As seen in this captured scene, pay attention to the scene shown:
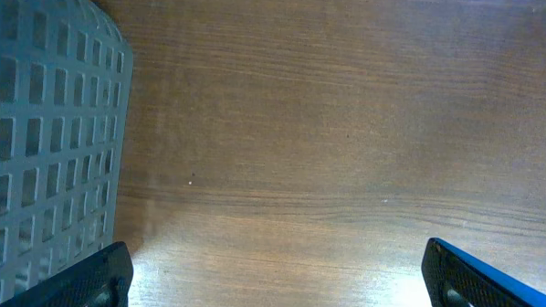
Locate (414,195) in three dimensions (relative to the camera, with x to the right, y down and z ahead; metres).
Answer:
(0.176, 0.053, 0.365)

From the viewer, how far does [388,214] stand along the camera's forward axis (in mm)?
369

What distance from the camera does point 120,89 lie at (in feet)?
1.118

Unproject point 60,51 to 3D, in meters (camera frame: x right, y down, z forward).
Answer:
(-0.161, -0.077, 0.226)

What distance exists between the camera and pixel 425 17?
13.49 inches

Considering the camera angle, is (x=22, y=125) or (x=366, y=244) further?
(x=366, y=244)

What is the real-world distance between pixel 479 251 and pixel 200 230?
0.358m

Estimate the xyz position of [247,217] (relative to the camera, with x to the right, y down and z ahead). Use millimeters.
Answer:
(-32, 82, 378)

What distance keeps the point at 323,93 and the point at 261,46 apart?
0.307 ft

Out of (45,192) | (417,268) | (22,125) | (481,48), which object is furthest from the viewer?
(417,268)

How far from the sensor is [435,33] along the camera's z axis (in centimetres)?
34.4

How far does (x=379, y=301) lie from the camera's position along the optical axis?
0.382 m

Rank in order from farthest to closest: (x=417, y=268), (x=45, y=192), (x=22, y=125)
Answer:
(x=417, y=268)
(x=45, y=192)
(x=22, y=125)

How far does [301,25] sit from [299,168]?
6.78 inches

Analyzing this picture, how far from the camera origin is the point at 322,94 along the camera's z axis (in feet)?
1.173

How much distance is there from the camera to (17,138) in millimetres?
200

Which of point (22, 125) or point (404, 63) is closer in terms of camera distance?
point (22, 125)

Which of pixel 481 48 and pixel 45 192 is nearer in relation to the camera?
pixel 45 192

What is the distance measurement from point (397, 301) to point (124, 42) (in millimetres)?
460

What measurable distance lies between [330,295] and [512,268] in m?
0.235

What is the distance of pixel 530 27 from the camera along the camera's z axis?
13.31 inches

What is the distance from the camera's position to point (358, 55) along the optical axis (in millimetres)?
351

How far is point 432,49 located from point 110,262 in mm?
384
